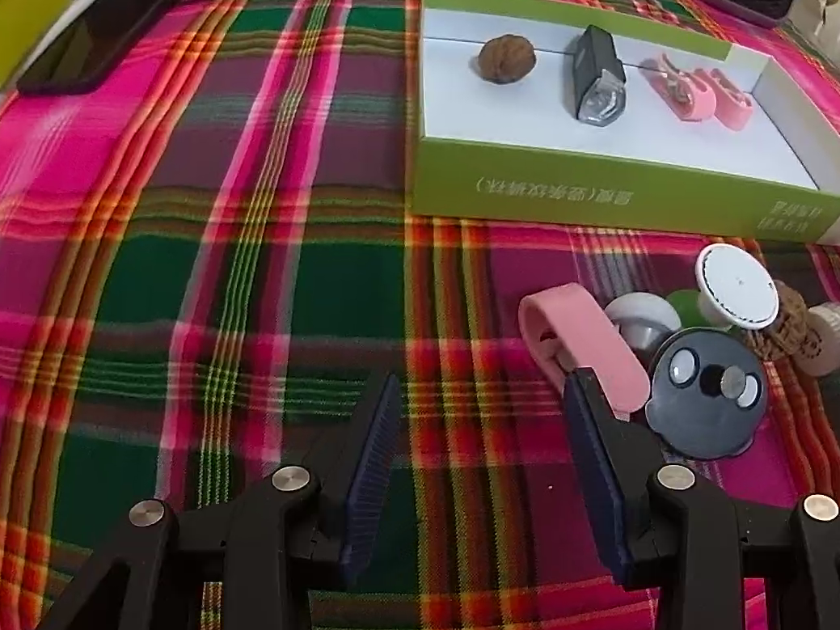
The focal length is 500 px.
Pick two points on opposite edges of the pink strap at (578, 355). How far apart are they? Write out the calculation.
Real size: about 2.7 cm
Edge pixels: (546, 377), (619, 329)
Apparent size = sqrt((619 - 546)^2 + (377 - 329)^2) = 87 px
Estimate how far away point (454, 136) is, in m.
0.216
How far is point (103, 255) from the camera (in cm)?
14.9
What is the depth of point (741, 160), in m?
0.252
